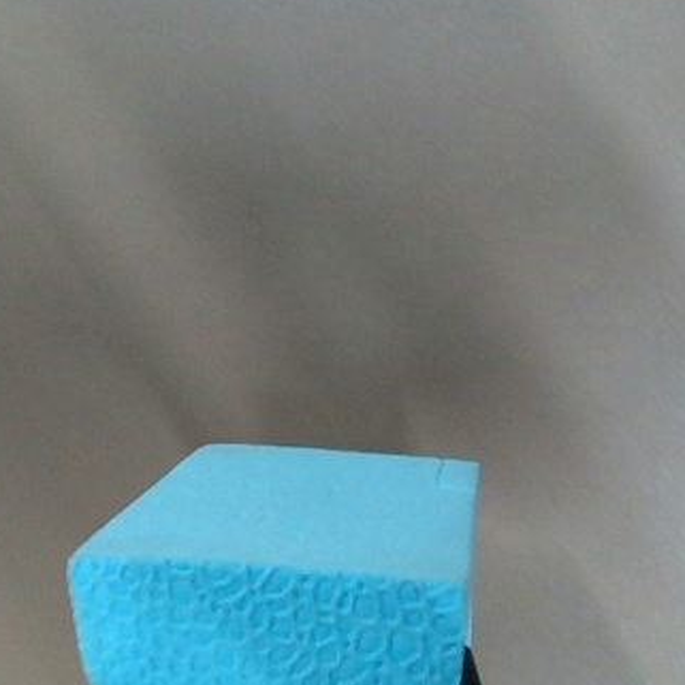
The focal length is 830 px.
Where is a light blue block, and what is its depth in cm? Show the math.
Location: (269, 611)
Edges: (84, 667), (459, 667)
Size in pixels = 459 − 84 = 375 px
Real size ≈ 5.7 cm
Depth = focal length × real size ÷ size in pixels = 830 × 5.7 ÷ 375 = 12.6 cm
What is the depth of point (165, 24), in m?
0.249
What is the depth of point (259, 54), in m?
0.242
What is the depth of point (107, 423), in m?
0.270
